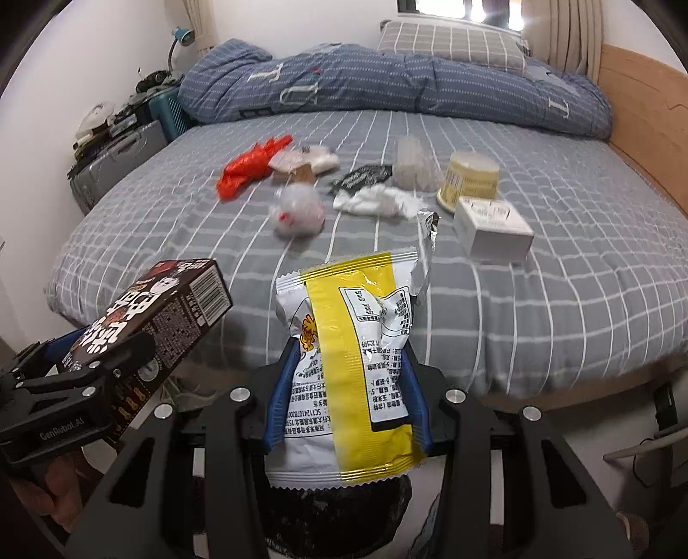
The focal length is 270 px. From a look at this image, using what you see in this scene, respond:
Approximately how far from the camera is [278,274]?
0.255 metres

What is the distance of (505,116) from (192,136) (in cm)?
119.3

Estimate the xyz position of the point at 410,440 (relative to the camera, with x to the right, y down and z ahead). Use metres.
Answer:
(0.021, 0.055, 0.077)

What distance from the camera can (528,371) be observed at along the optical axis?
20.2 centimetres

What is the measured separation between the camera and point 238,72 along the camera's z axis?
77.9 cm

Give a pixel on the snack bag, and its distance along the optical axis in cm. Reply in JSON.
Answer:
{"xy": [357, 344], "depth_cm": 9.6}

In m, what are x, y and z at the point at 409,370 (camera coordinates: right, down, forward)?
(0.021, 0.032, 0.090)

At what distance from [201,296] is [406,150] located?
348mm

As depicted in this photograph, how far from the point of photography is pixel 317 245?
0.932ft

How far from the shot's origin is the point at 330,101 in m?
0.760

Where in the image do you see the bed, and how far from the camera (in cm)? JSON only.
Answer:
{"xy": [559, 301], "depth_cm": 21.5}

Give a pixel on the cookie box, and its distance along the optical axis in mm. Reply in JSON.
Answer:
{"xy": [164, 309], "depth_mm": 135}

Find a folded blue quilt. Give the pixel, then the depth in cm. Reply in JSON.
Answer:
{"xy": [387, 86], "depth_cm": 68.1}

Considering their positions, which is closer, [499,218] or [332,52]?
[499,218]

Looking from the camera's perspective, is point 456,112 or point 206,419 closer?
point 206,419

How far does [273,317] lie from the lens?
235 millimetres

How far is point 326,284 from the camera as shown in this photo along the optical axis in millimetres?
120

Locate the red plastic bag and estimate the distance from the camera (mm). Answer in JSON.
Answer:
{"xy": [250, 165], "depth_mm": 372}

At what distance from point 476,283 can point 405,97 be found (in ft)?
2.527

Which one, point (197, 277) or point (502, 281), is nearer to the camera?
point (197, 277)

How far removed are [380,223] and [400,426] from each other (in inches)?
9.84

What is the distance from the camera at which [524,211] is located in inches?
12.62
